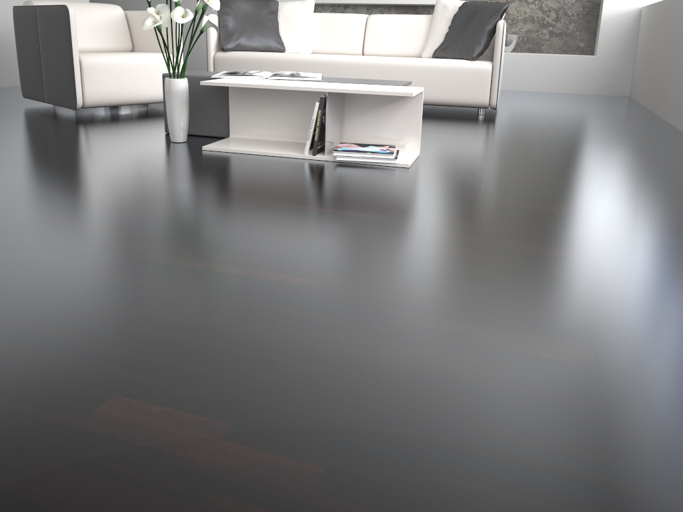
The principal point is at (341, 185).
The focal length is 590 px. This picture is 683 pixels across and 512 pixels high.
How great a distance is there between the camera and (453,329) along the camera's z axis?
113cm

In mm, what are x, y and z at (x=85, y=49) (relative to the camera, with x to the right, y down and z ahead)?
(-1761, -940, 4042)

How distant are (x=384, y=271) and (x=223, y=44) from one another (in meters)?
3.56

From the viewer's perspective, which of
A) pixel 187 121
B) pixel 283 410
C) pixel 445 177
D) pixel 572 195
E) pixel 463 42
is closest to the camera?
pixel 283 410

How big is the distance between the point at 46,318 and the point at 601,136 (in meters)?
3.16

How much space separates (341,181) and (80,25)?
2761 millimetres

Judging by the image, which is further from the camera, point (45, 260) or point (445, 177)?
point (445, 177)

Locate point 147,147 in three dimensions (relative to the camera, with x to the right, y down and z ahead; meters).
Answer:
(-0.91, -0.18, 2.76)

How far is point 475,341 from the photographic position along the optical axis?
1.08m

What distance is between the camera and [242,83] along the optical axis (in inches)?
103

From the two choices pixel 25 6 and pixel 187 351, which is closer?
pixel 187 351

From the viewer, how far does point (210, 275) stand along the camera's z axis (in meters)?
1.34

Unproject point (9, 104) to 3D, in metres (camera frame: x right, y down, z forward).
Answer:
(-2.32, -0.57, 4.10)

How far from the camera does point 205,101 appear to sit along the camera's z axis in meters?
3.02

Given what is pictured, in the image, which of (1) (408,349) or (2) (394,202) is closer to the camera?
(1) (408,349)

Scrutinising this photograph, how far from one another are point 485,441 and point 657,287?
2.48 feet

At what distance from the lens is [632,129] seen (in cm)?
372

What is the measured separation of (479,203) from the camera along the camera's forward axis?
6.51ft

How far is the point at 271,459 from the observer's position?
30.3 inches

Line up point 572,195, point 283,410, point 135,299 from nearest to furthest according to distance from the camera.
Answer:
point 283,410 < point 135,299 < point 572,195

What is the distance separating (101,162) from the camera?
7.95 ft

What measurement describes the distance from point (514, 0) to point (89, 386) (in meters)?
6.32

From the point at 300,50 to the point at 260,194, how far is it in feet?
9.96
